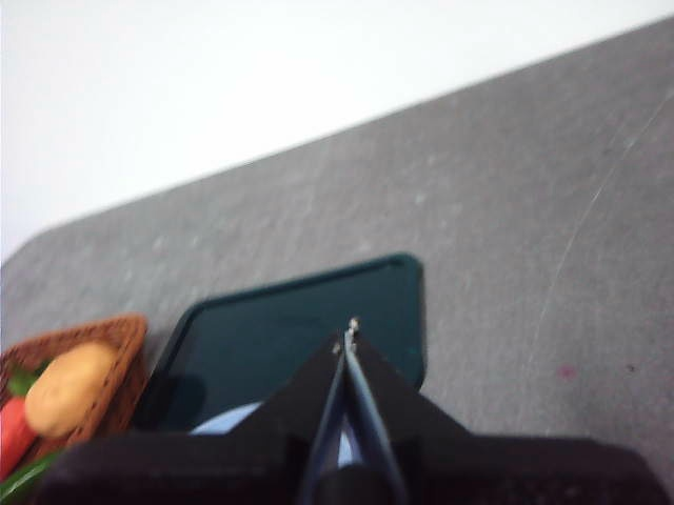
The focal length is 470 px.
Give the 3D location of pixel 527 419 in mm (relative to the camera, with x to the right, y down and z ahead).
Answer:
(113, 105, 297)

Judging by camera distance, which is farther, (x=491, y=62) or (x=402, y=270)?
(x=491, y=62)

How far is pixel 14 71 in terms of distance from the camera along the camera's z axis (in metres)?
0.74

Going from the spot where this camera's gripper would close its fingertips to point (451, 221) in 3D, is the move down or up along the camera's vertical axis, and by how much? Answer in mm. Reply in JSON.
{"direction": "up", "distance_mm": 59}

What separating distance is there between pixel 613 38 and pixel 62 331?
754 millimetres

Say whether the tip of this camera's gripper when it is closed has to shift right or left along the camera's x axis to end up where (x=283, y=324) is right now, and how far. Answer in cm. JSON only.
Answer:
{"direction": "left", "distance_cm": 5.9}

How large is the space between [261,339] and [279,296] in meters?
0.06

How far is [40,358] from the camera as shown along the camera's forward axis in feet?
1.57

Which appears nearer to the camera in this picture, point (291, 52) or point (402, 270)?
point (402, 270)

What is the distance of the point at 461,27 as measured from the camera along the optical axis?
651mm

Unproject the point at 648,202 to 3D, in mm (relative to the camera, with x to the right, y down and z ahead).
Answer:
(249, -40, 393)

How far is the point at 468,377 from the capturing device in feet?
1.10

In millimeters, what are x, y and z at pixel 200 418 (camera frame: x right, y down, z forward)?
(-121, 140, 398)

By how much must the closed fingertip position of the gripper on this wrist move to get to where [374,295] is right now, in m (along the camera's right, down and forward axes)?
(0.025, 0.011, 0.308)

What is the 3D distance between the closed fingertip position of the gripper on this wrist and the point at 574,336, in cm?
25.8

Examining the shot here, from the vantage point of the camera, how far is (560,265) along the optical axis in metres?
0.38

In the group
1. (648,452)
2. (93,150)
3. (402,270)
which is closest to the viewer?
(648,452)

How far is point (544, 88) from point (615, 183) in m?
0.23

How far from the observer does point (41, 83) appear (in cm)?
74.9

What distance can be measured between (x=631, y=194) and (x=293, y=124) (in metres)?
0.51

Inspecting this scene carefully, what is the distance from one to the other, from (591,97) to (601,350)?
353mm

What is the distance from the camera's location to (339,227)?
0.55m

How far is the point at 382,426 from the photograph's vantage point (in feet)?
0.27

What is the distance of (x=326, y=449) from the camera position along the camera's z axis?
0.314 ft

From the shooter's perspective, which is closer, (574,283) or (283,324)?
(574,283)

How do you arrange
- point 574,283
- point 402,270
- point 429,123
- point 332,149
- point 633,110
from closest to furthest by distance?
point 574,283 → point 402,270 → point 633,110 → point 429,123 → point 332,149

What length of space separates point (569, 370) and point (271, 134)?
600 mm
